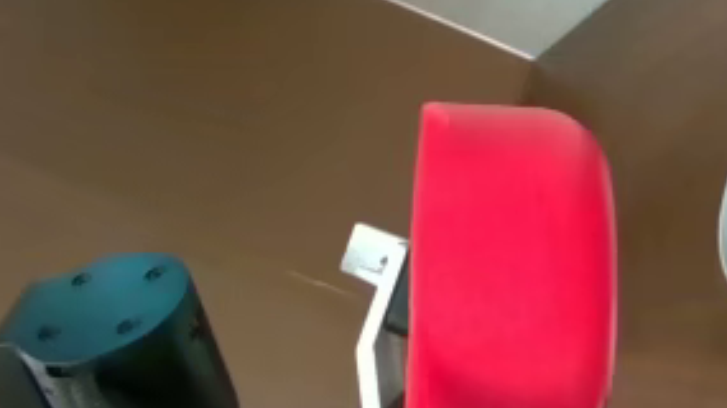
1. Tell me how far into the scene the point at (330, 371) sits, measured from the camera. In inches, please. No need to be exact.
around 43 in
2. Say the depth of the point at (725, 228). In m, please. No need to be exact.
around 0.36 m
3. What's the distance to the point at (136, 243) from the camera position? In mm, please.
around 1076 mm
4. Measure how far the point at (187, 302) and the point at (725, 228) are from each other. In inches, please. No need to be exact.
around 9 in
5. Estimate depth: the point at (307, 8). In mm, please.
around 1161 mm
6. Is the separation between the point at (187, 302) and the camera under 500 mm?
yes
